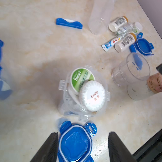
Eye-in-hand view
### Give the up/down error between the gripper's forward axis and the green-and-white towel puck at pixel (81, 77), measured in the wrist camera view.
0.009 m up

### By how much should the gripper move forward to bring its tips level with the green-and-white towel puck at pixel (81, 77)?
0.099 m

